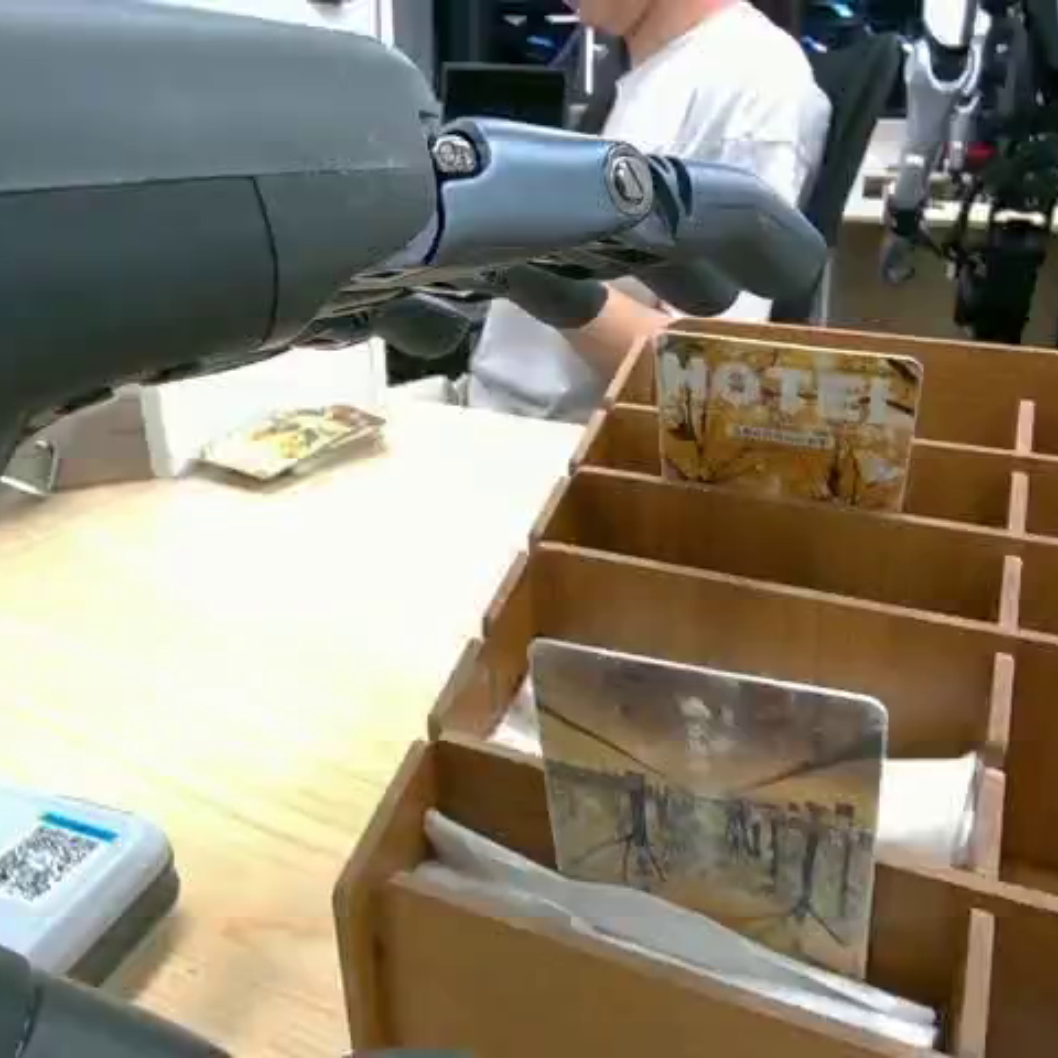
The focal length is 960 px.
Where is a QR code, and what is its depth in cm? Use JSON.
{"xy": [51, 849], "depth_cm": 22.3}
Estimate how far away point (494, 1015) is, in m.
0.16
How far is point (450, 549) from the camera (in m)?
0.47
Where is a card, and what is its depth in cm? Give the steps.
Position in the image: (708, 765)
Endpoints: (547, 781), (874, 838)
Apparent size = √((874 − 547)² + (838 − 781)²) = 332 px
Actual size ≈ 5.2 cm
Distance = focal length × actual size ÷ apparent size = 960 × 5.2 ÷ 332 = 15.0 cm
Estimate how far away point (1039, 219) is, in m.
2.06
